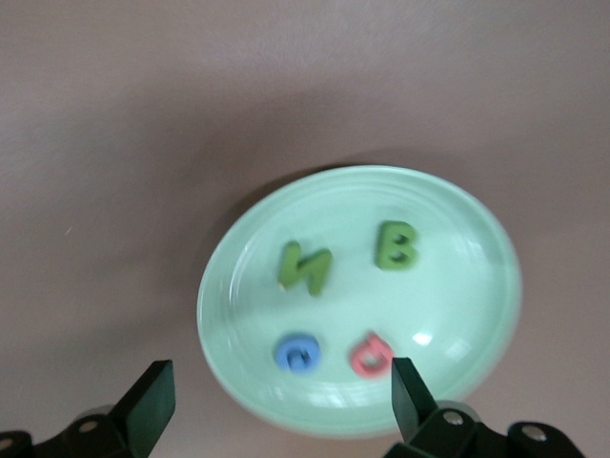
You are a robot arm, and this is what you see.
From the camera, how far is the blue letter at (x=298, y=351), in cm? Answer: About 26.0 cm from the camera.
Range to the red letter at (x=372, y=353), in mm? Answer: It's 261 mm away.
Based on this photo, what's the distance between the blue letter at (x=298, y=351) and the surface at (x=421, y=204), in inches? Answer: About 5.2 in apart.
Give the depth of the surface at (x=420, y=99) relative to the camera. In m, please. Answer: Roughly 0.203 m from the viewpoint.
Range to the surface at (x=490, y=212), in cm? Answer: The surface at (x=490, y=212) sits about 23.2 cm away.
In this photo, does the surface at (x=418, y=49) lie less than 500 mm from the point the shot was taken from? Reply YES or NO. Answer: YES
